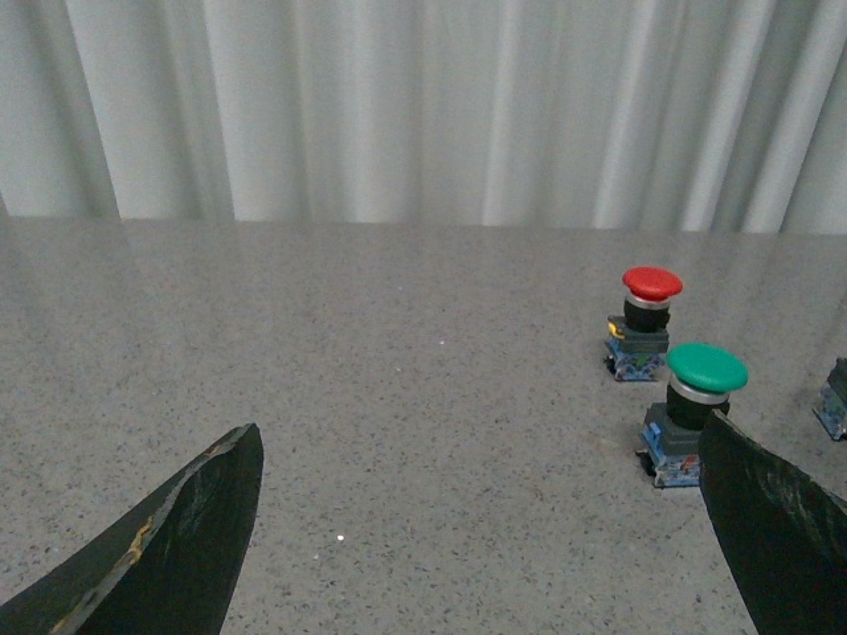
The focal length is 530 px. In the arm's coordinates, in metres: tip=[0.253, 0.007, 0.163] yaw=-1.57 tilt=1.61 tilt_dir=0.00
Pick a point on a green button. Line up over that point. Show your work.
Green button: at (710, 369)
Going straight down, the gripper lands: below the picture
Gap right in the picture ≈ 0.134 m
Gap up in the picture ≈ 0.138 m
Picture right, in the arm's axes = (cos(yaw), sin(yaw)) = (cos(-1.57), sin(-1.57)) = (0.001, -1.000)
Picture up, in the arm's axes = (-sin(yaw), cos(yaw)) = (1.000, 0.001)
Move = gap right · picture right + gap up · picture up = 0.134 · (0.001, -1.000) + 0.138 · (1.000, 0.001) = (0.138, -0.134) m
Goal = tip + move = (0.253, 0.007) + (0.138, -0.134) = (0.391, -0.127) m
Length of the move = √(0.138² + (-0.134)²) = 0.192 m
Lined up before moving (within 0.02 m)? 0.192 ≥ 0.02, so no
